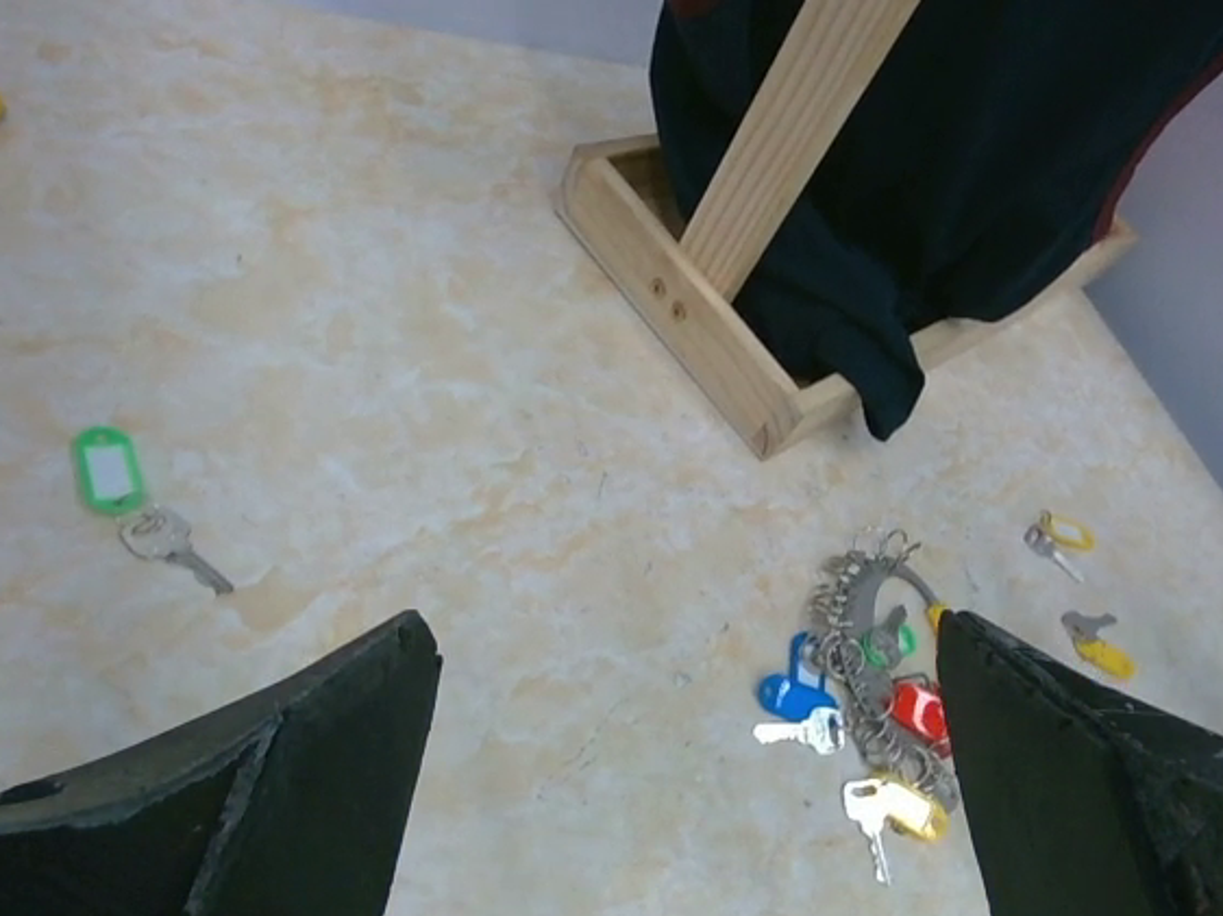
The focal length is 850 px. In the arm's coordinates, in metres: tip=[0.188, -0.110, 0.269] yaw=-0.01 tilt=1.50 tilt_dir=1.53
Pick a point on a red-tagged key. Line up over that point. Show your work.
Red-tagged key: pixel (917, 708)
Going straight down, the gripper lands at: (456, 910)
Error right in the picture ≈ 0.232 m
Error up in the picture ≈ 0.119 m
Picture right, in the arm's axes = (cos(yaw), sin(yaw)) = (cos(-0.01), sin(-0.01)) = (1.000, -0.010)
Picture up, in the arm's axes = (-sin(yaw), cos(yaw)) = (0.010, 1.000)
Move = error right · picture right + error up · picture up = 0.232 · (1.000, -0.010) + 0.119 · (0.010, 1.000) = (0.233, 0.117) m
New position = tip + move = (0.188, -0.110) + (0.233, 0.117) = (0.421, 0.007) m
Length of the move = √(0.233² + 0.117²) = 0.261 m
Lined up before moving (within 0.02 m)? 0.261 ≥ 0.02, so no
